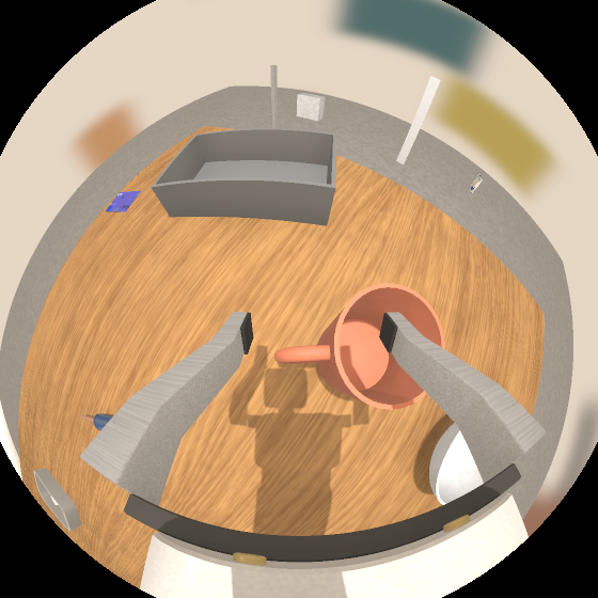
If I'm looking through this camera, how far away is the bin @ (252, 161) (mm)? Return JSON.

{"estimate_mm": 292}

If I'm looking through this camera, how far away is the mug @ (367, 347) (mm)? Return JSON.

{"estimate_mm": 198}

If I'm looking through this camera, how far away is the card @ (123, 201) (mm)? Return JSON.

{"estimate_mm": 270}

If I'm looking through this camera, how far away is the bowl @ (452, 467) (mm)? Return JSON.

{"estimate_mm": 145}

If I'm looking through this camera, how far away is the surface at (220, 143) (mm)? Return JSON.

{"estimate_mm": 258}

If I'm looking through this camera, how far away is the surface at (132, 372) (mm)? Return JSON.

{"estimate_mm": 179}

